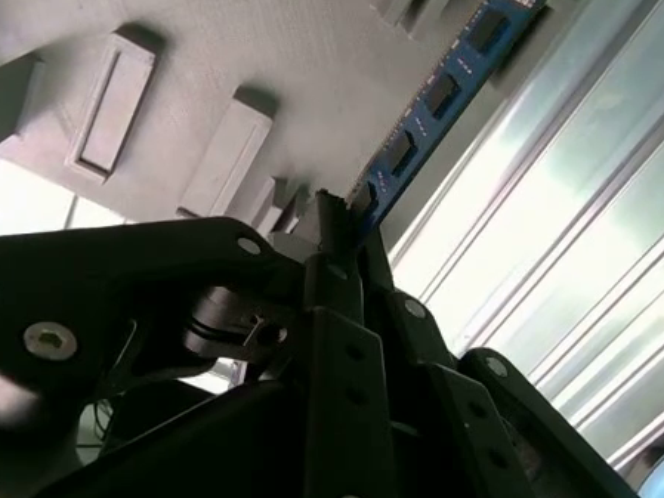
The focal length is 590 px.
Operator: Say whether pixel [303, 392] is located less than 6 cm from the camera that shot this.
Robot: No
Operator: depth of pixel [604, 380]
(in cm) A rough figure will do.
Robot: 31 cm
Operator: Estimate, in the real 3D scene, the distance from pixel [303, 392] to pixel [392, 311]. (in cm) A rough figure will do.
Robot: 5 cm
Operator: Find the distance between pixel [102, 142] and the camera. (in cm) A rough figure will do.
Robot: 22 cm
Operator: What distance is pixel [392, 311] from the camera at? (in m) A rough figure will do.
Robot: 0.13 m
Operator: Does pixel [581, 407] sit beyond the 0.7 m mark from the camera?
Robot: No
